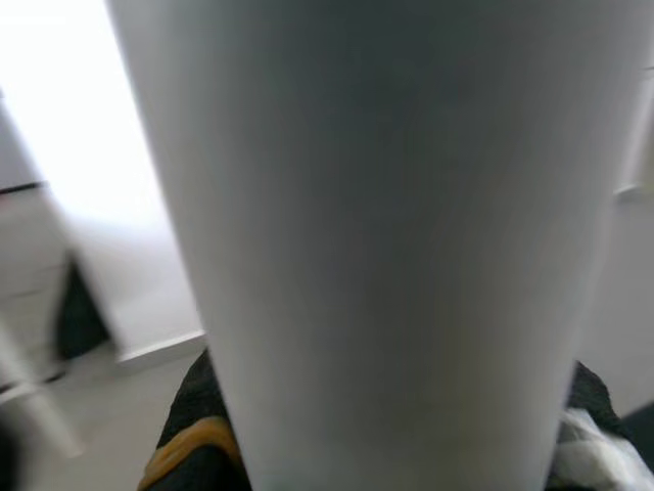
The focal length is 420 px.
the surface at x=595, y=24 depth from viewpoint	3.6 centimeters
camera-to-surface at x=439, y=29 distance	3.3 centimeters
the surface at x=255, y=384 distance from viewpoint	5.3 centimeters
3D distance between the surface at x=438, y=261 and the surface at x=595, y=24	2.5 centimeters
